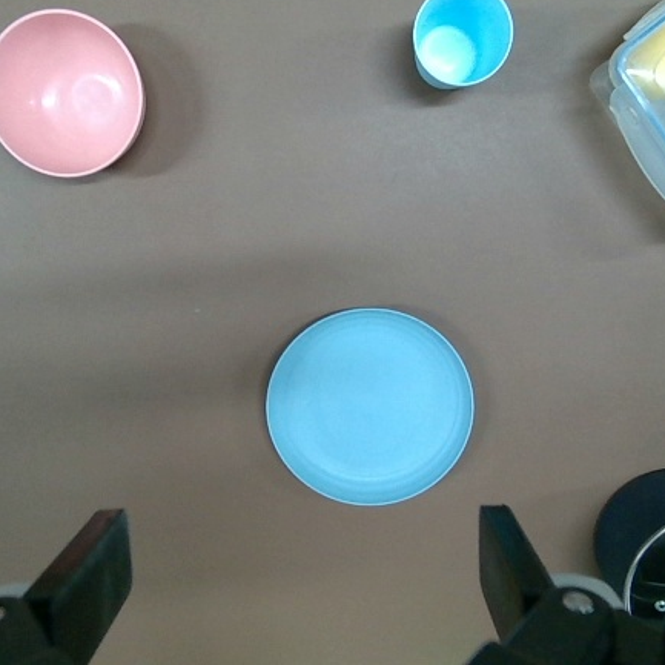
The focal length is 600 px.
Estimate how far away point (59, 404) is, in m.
0.598
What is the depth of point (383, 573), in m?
0.624
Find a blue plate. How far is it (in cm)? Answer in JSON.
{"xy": [370, 389], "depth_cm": 58.7}
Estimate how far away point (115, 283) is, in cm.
57.6
